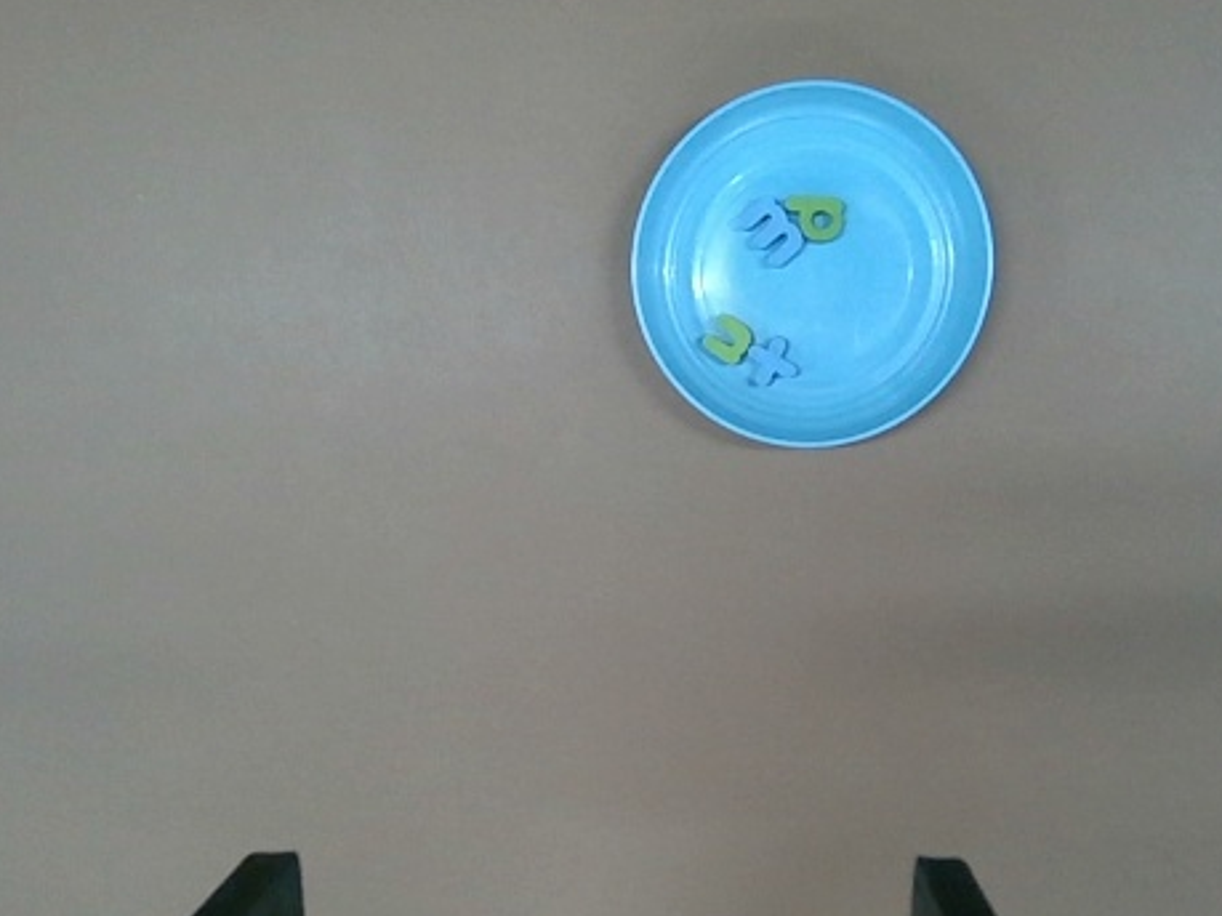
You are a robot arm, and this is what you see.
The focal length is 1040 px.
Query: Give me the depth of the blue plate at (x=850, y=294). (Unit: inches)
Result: Somewhere near 23.2 in.
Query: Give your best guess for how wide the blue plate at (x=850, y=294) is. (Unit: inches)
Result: Somewhere near 7.8 in.
